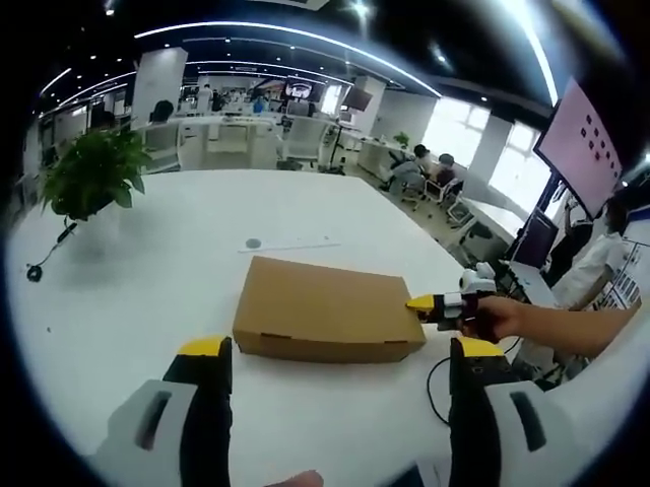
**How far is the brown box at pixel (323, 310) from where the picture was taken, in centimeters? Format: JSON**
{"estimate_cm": 31.3}

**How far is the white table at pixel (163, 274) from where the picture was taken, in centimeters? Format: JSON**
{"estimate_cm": 35.7}

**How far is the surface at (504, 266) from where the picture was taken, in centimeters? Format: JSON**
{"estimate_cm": 63.3}

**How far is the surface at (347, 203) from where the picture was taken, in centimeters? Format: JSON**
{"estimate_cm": 88.8}

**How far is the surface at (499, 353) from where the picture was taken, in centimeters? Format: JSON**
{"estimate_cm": 7.4}

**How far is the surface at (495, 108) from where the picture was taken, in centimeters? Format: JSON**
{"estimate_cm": 324.9}

